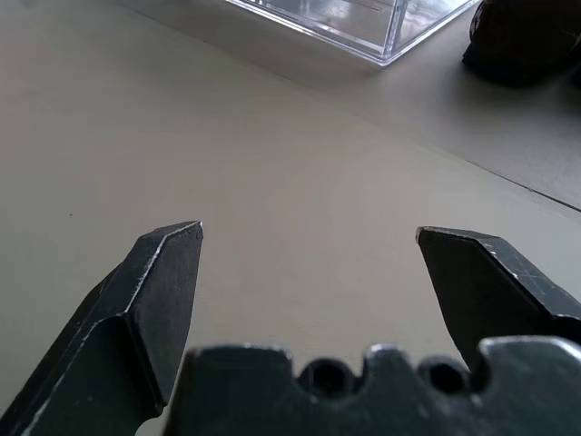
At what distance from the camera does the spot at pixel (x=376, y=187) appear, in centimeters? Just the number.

18.7

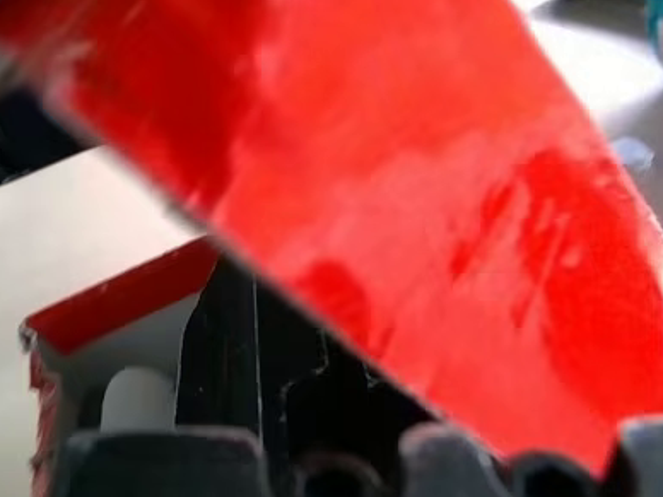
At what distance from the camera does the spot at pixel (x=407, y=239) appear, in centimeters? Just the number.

8.9

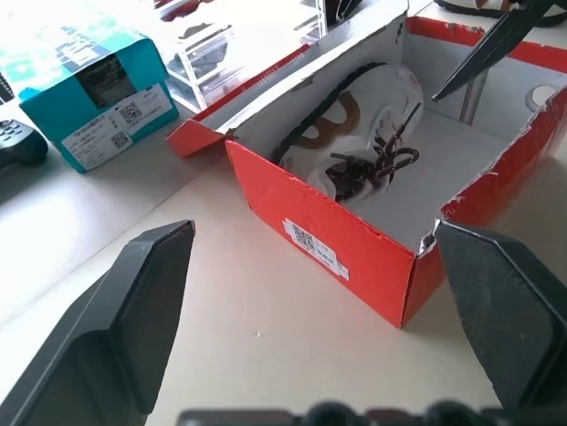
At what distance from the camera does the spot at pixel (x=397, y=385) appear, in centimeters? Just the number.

21.7

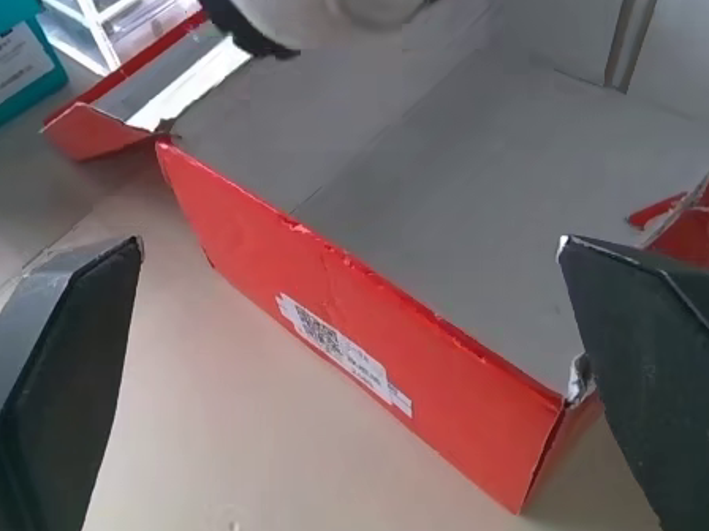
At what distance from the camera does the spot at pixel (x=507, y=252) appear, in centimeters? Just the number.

27.1

